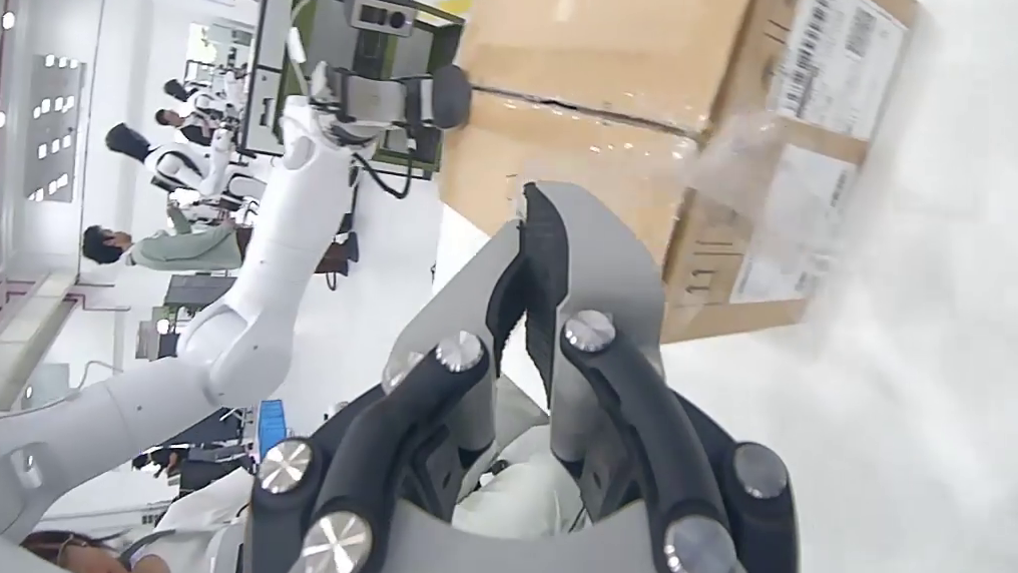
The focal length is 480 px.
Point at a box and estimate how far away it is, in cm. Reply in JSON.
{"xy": [700, 64], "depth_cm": 24.1}
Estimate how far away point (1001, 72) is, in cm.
26.0
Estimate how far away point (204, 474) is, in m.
3.36
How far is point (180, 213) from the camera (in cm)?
295.9
